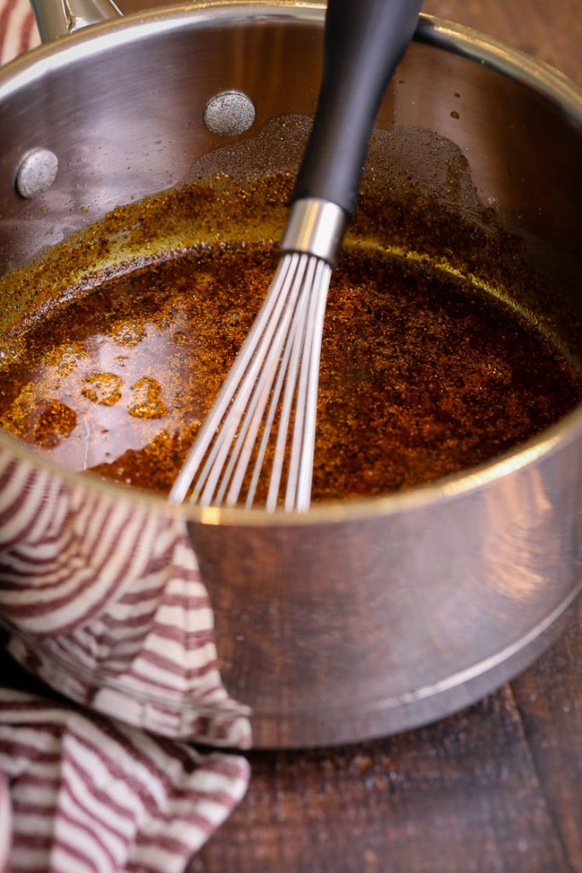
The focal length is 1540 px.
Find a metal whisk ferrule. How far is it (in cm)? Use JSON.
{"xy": [315, 228], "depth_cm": 52.4}
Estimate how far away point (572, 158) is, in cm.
61.6
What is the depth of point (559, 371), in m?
0.657
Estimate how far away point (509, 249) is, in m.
0.690
